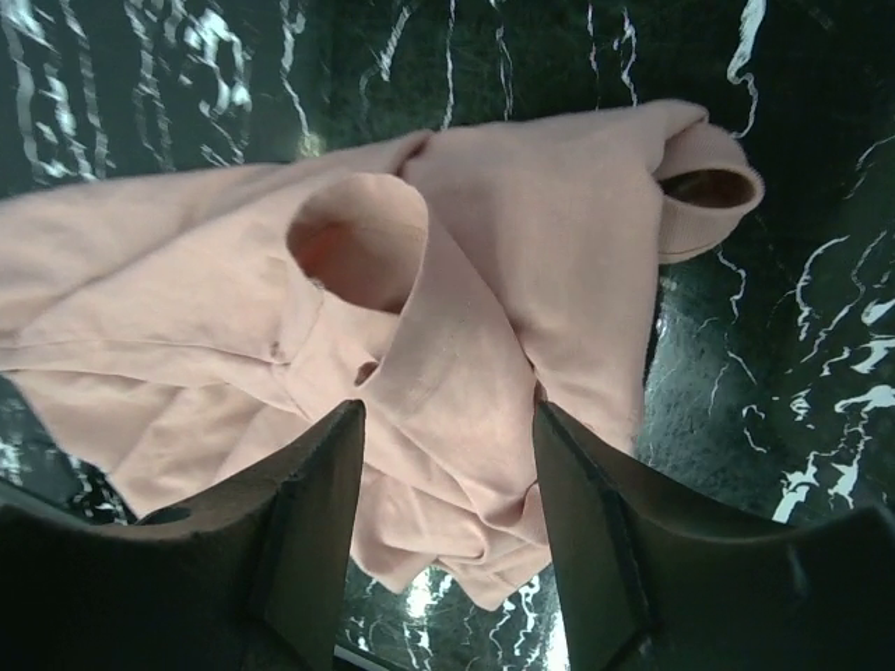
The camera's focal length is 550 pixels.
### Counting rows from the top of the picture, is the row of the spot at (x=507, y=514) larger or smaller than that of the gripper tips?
Larger

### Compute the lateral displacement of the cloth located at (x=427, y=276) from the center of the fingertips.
Left by 0.2 inches

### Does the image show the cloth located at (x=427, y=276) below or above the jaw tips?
Above

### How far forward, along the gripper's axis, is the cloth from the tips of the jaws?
1.5 inches

